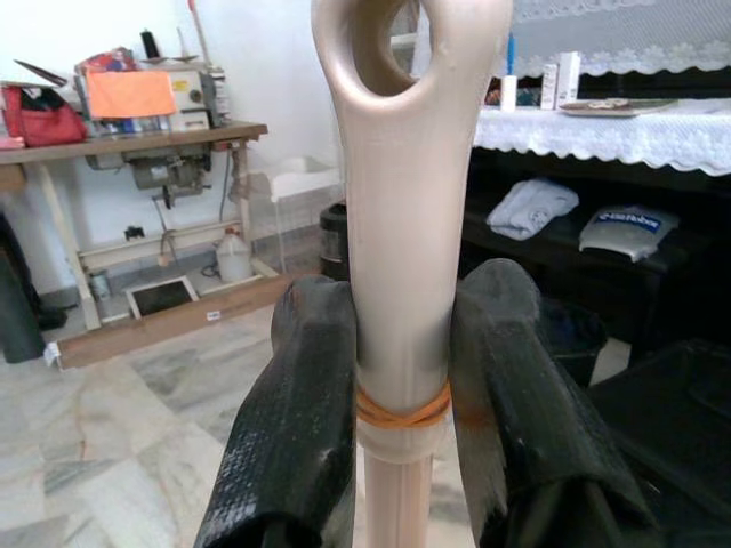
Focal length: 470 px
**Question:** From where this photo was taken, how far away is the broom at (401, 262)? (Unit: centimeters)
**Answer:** Roughly 8.1 cm

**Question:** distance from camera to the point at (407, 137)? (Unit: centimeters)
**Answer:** Roughly 7.0 cm

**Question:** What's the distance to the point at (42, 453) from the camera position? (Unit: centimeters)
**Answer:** Roughly 118.7 cm

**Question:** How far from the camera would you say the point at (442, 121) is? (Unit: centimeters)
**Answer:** Roughly 6.9 cm

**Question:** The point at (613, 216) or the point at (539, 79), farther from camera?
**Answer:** The point at (539, 79)

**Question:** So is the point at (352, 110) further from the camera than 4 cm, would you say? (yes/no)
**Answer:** Yes

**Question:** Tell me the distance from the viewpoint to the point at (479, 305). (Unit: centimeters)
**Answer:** Roughly 9.0 cm

